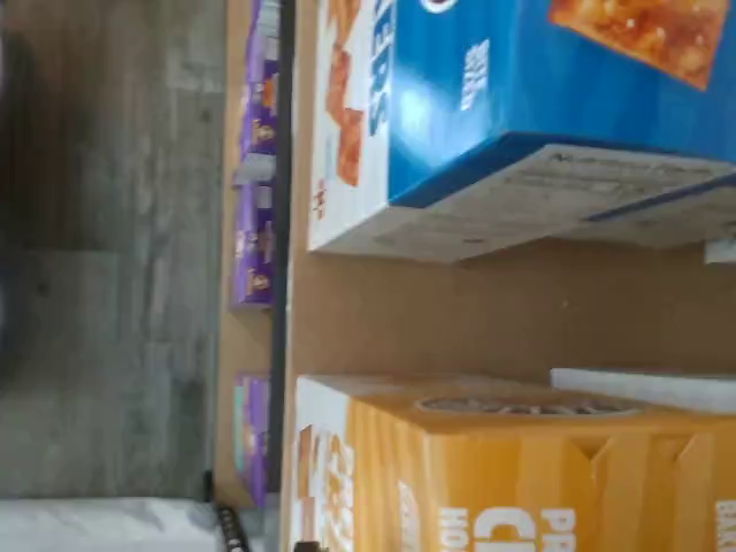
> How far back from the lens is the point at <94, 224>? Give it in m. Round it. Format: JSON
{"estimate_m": 0.99}
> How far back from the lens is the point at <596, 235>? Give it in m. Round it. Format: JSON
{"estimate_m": 0.35}
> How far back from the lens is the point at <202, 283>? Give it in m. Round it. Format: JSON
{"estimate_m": 1.03}
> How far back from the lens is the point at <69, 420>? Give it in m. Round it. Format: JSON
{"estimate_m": 0.97}
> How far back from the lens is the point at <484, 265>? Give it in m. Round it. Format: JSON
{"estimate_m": 0.36}
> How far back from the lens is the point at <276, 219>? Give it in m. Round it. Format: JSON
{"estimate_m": 0.38}
